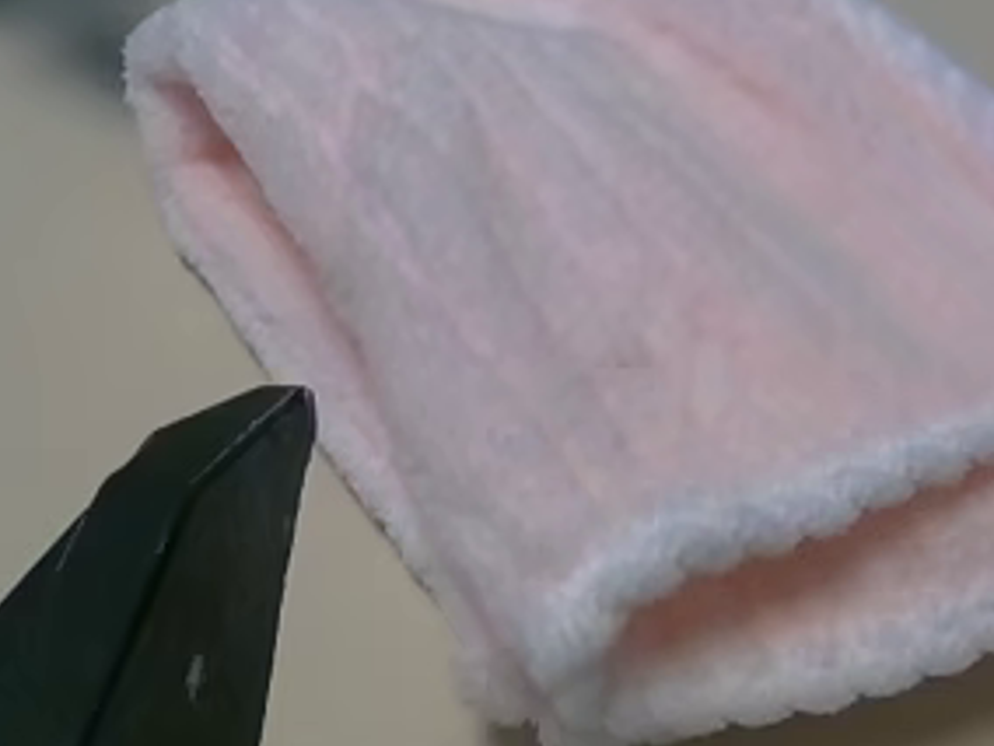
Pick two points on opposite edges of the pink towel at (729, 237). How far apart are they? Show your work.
Real size ≈ 13.8 cm
Edge pixels: (351, 484), (970, 81)
Size in the image = sqrt((970 - 351)^2 + (484 - 81)^2) = 739 px
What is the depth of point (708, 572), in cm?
19.5
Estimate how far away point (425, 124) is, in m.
0.244
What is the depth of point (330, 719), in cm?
21.7
